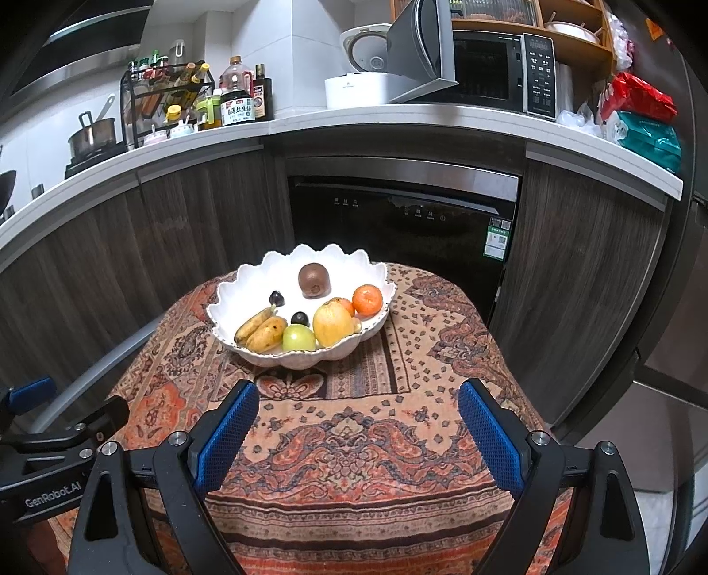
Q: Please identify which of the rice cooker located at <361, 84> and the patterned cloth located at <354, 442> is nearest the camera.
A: It looks like the patterned cloth is nearer.
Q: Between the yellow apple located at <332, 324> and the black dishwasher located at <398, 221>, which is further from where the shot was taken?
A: Probably the black dishwasher.
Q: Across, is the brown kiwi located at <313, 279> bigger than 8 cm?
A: no
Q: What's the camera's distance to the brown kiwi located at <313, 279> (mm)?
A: About 458 mm from the camera.
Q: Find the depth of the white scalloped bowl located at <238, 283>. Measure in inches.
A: 17.6 in or so.
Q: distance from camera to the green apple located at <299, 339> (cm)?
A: 34.2 cm.
